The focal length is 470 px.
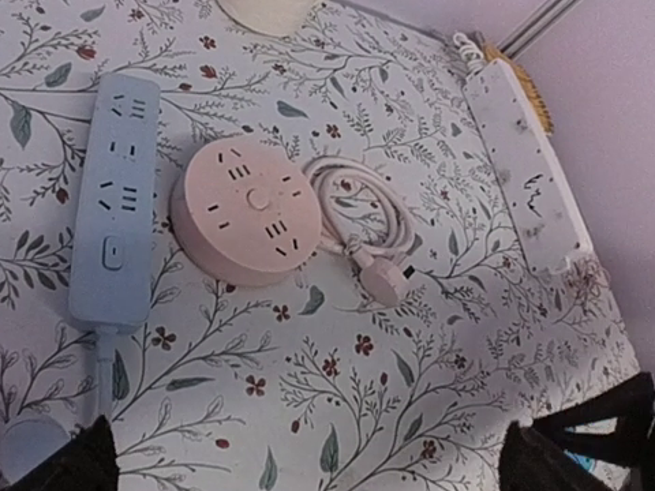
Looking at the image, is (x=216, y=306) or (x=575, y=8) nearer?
(x=216, y=306)

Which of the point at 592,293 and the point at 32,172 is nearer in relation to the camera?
the point at 32,172

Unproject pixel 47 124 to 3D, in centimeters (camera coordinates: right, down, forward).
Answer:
(-18.6, -7.9, 26.3)

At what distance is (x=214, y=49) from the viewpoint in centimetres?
38.5

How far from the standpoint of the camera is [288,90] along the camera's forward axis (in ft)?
1.359

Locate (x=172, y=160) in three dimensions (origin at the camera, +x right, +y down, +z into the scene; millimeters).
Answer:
(-108, -59, 309)

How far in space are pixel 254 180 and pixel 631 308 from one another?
27.07 inches

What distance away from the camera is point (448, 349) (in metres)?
0.381

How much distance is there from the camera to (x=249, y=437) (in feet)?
0.838

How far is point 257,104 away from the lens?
0.383 metres

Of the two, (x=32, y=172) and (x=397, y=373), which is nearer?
(x=32, y=172)

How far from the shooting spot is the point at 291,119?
399 mm

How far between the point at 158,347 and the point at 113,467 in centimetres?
15.6

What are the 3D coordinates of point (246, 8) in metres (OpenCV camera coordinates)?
(-0.077, -0.227, 0.402)

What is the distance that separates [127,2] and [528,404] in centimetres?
53.5

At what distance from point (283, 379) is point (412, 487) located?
12.7 centimetres

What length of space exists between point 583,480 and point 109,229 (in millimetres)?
238

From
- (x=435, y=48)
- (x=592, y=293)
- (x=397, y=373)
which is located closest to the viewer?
(x=397, y=373)

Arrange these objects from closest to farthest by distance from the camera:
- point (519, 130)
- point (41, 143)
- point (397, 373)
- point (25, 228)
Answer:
point (25, 228)
point (41, 143)
point (397, 373)
point (519, 130)

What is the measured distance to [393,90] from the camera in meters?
0.523

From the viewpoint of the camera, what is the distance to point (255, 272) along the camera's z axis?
278 millimetres

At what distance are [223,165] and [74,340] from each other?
0.144 m

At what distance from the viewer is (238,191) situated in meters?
0.293
